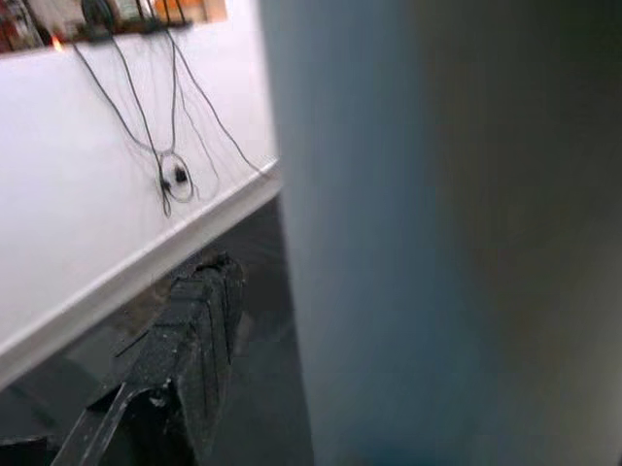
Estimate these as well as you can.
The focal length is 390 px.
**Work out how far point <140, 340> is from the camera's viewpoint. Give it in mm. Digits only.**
73

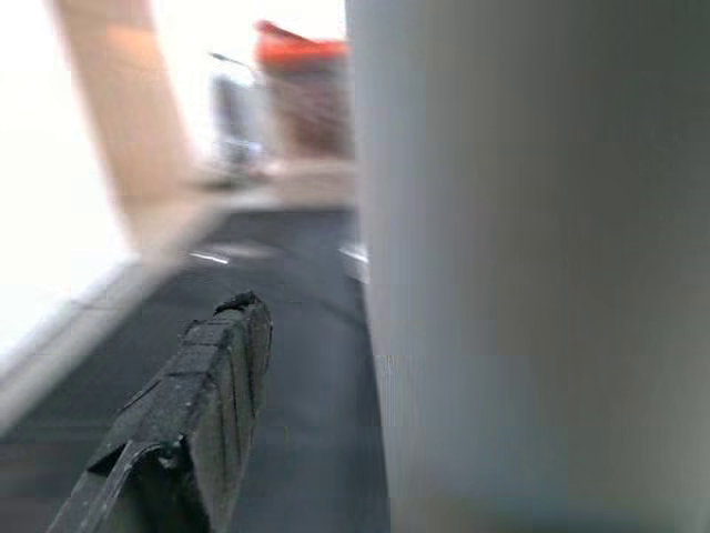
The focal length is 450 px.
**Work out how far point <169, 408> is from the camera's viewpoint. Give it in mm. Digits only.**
62

